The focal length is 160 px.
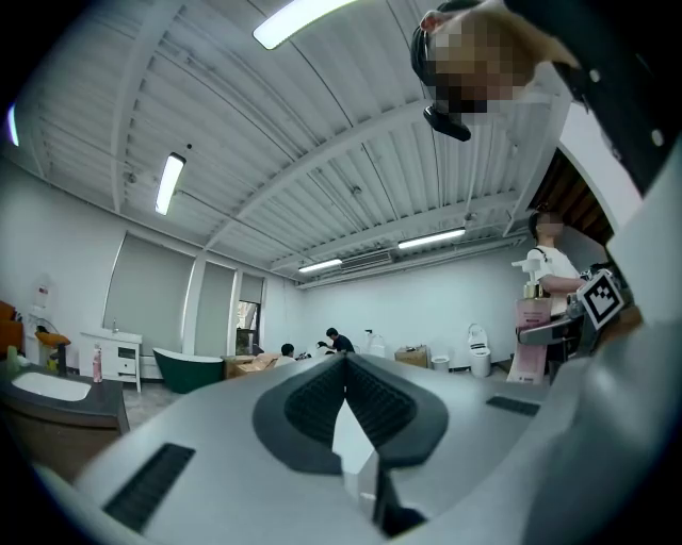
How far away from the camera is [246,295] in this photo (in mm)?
3810

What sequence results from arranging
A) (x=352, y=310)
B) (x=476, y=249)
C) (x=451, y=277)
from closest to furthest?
(x=476, y=249) → (x=451, y=277) → (x=352, y=310)

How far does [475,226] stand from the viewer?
2.51 meters

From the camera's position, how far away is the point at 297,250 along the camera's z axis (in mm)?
3504

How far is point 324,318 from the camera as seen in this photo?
4.70 meters

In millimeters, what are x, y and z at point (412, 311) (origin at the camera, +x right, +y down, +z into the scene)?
(1674, 893, 3532)

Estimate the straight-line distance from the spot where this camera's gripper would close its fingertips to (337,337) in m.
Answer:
3.35

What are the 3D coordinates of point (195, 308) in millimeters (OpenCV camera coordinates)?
(-2949, 709, 2573)

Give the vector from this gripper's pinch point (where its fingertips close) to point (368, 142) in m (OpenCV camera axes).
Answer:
(0.268, -1.400, 1.260)

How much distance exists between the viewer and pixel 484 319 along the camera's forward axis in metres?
2.69

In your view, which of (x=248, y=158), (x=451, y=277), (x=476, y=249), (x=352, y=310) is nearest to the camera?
(x=248, y=158)

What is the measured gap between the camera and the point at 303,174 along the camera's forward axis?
150.0cm

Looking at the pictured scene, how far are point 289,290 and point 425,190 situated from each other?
171.75 inches

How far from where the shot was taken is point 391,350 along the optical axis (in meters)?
3.54

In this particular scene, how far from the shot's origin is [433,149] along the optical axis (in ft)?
4.52

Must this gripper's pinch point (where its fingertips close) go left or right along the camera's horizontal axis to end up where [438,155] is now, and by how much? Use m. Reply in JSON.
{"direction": "right", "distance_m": 1.103}

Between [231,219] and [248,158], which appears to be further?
[231,219]

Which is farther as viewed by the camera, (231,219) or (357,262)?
(357,262)

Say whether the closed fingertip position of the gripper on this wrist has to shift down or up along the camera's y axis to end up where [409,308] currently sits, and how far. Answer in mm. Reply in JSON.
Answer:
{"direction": "down", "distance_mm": 773}

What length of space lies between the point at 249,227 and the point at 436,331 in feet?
13.70

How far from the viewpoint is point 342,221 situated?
8.669 feet

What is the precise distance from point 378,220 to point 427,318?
2.43 metres

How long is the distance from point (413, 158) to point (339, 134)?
0.88m

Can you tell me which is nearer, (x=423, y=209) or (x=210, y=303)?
(x=423, y=209)

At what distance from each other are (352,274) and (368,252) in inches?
30.74

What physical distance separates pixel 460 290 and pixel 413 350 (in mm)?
1702

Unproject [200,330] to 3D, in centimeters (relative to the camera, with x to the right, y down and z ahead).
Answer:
(-287.9, 117.9, 258.8)
